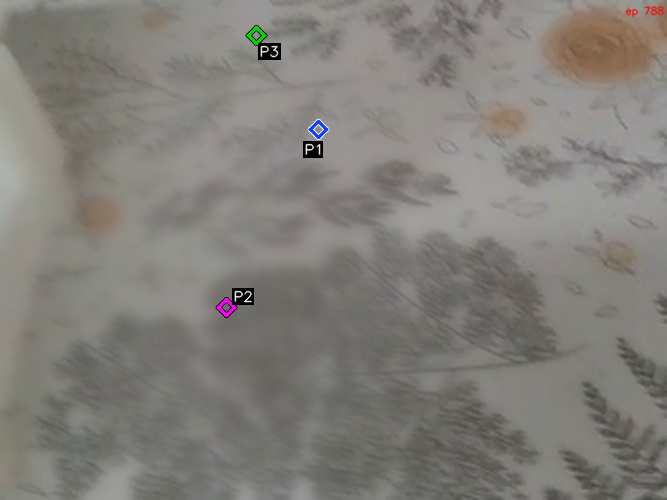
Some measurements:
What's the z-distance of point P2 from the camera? I'd say 10.6 in.
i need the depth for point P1 12.0 in, roughly.
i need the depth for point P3 Around 13.3 in.
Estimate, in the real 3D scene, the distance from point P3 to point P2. About 4.9 in.
